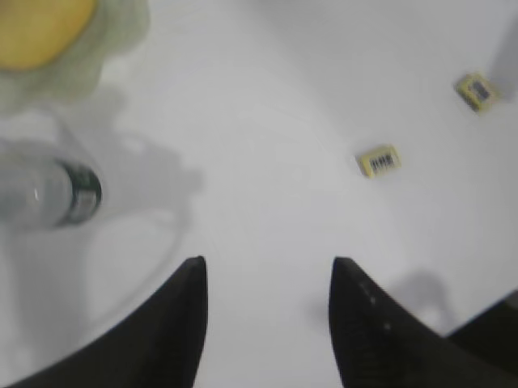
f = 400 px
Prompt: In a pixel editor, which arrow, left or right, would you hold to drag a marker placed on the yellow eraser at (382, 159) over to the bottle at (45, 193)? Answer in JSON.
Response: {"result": "left"}

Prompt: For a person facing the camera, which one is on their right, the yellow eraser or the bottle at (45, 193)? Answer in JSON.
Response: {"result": "the bottle"}

